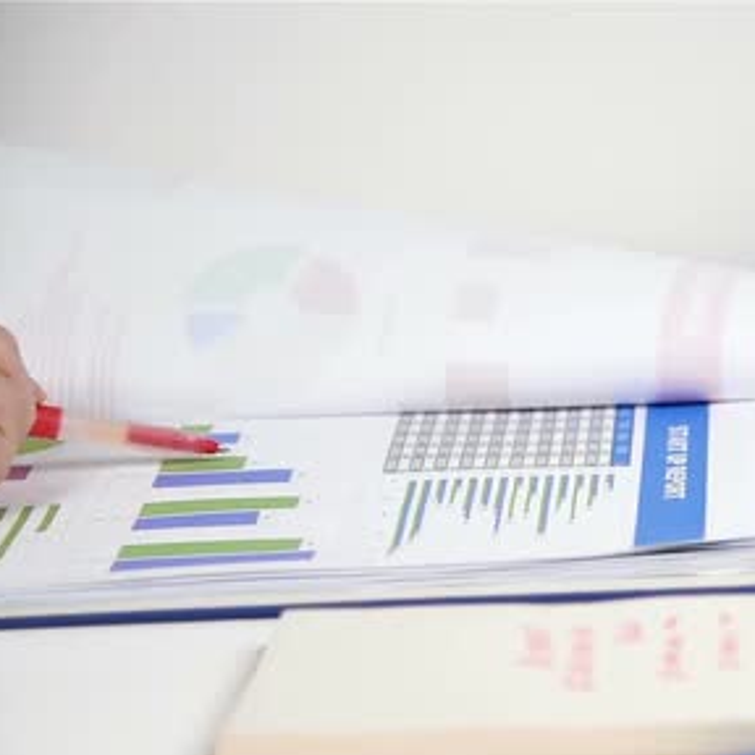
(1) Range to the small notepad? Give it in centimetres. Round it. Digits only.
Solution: 67
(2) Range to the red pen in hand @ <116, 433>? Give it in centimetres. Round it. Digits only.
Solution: 83
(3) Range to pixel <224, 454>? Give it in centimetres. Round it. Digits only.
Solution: 84
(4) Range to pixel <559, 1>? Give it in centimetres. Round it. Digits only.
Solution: 101
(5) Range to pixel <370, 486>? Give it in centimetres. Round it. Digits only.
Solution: 81
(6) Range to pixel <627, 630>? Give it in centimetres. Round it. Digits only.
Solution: 69
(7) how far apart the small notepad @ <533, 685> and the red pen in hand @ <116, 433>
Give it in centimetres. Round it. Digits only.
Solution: 21
